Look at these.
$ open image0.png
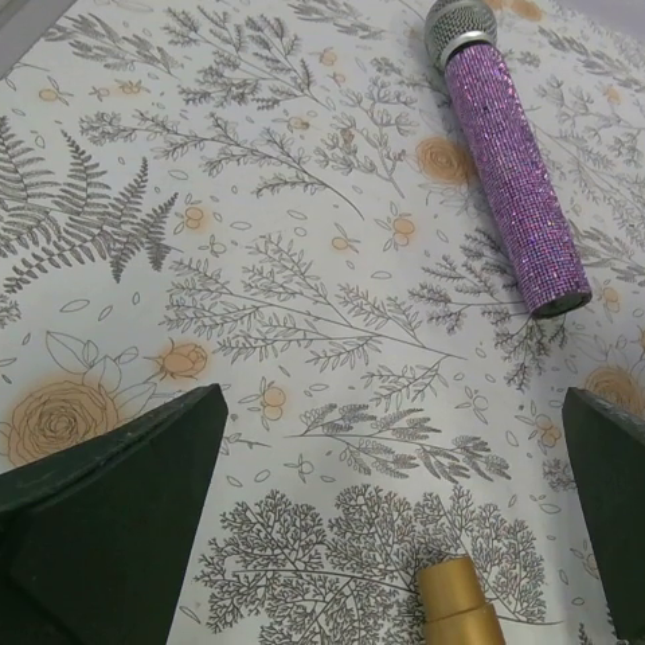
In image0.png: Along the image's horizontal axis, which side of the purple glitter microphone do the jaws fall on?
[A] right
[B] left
[B]

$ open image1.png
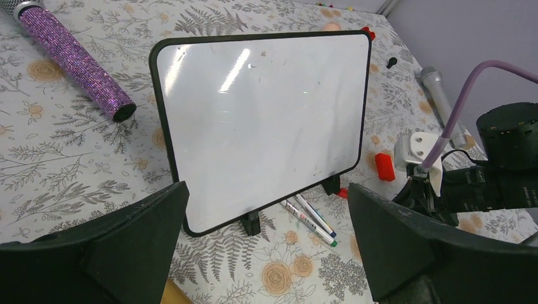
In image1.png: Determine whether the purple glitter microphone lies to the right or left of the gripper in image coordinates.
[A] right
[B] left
[B]

